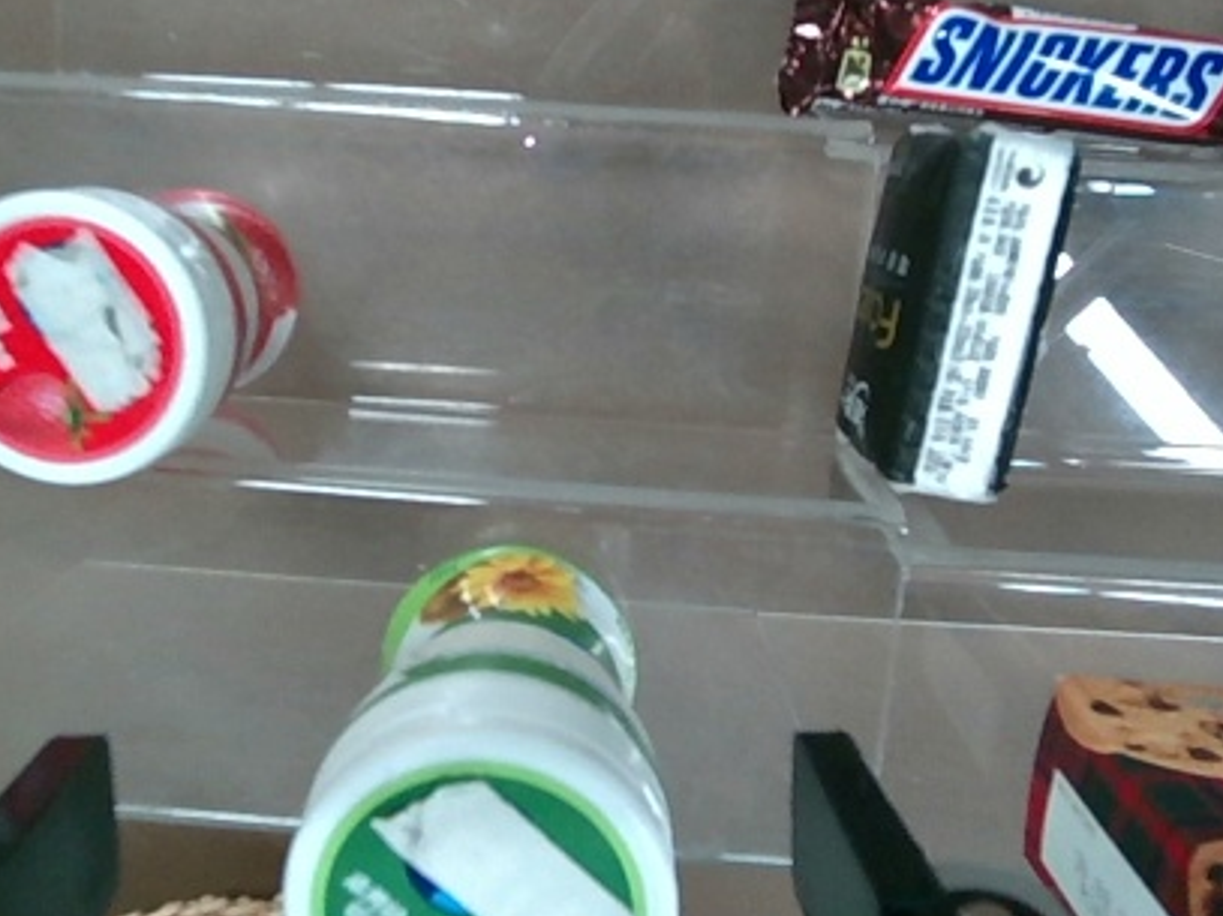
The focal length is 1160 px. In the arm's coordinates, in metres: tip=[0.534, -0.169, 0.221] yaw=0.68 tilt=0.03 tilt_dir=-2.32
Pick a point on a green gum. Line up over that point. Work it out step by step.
Green gum: pixel (482, 860)
Going straight down, the gripper lands at: (461, 729)
Error right in the image: about 0.003 m
Error up in the image: about -0.015 m
Image right, in the arm's axes = (cos(yaw), sin(yaw)) = (cos(0.68), sin(0.68)) = (0.778, 0.629)
Image up, in the arm's axes = (-sin(yaw), cos(yaw)) = (-0.629, 0.778)
Move = error right * image right + error up * image up = 0.003 * (0.778, 0.629) + (-0.015) * (-0.629, 0.778) = (0.012, -0.010) m
Goal = tip + move = (0.534, -0.169) + (0.012, -0.010) = (0.546, -0.179) m
Length of the move = sqrt(0.012^2 + (-0.010)^2) = 0.016 m
Lined up before moving (within 0.02 m)? 0.016 < 0.02, so yes
